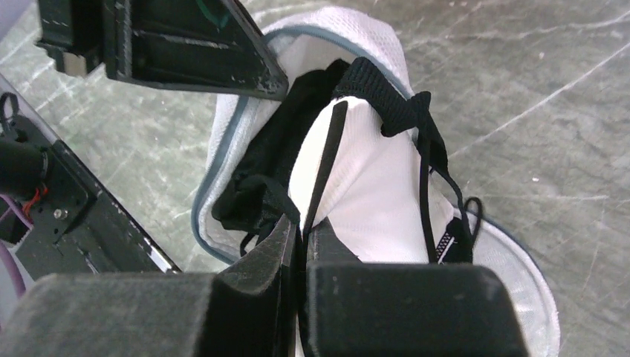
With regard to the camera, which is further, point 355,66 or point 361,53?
point 361,53

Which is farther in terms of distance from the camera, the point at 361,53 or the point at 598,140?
the point at 598,140

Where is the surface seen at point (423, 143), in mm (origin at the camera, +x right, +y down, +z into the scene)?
(52, -17, 162)

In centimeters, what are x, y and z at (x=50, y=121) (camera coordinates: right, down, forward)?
(-36.1, -7.4, 42.4)

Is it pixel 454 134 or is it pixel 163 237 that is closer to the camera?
pixel 454 134

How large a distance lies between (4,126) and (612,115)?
668 mm

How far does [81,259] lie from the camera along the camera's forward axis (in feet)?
1.142

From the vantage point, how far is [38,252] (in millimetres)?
367

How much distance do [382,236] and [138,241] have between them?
0.958 ft

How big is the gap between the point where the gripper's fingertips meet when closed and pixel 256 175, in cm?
4.6

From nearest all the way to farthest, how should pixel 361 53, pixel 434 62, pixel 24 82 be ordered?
pixel 361 53, pixel 434 62, pixel 24 82

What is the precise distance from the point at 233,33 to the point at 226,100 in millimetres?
38

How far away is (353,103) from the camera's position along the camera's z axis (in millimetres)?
123

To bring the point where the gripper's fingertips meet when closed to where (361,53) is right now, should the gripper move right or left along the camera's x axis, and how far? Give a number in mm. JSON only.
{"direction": "right", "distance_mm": 27}

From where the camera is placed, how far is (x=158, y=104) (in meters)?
0.377

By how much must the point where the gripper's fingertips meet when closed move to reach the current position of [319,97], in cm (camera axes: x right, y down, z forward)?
(0.5, -6.5, 4.0)

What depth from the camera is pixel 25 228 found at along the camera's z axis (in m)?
0.381

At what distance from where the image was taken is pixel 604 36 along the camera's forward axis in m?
0.259

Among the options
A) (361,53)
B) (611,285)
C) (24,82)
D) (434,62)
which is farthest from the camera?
(24,82)

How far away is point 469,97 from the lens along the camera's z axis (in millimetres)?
277

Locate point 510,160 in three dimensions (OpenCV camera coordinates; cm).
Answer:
(15.2, -1.3, 25.6)

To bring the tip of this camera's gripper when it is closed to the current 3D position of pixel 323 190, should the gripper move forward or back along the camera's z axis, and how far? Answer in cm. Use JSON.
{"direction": "back", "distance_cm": 3.2}

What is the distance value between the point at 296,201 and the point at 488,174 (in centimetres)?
20.0

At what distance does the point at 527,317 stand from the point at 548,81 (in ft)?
0.613

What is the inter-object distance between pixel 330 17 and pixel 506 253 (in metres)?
0.208

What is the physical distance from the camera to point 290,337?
7.3 cm

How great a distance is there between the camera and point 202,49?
0.511 feet
